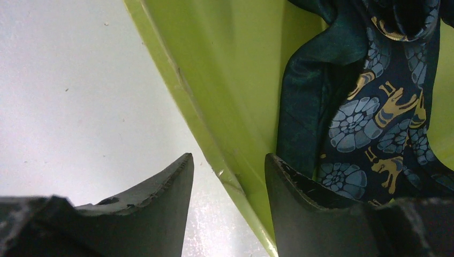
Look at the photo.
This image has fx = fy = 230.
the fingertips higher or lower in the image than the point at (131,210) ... higher
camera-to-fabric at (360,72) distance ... 15.5 cm
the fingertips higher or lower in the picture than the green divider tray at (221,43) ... lower
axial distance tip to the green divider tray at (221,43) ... 8.0 cm
